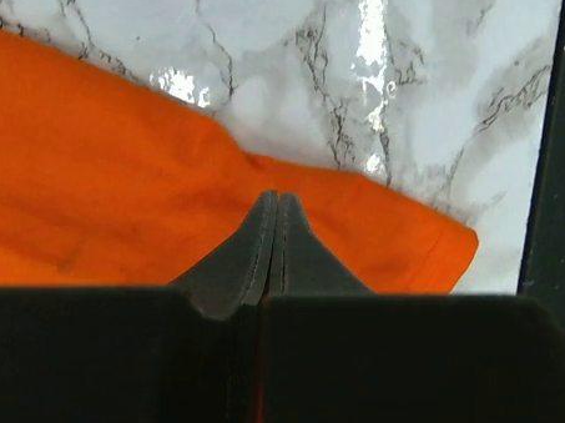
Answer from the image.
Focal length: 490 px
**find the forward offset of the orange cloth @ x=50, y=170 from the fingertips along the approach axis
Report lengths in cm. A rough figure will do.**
4 cm.

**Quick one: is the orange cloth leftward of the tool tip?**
Yes.

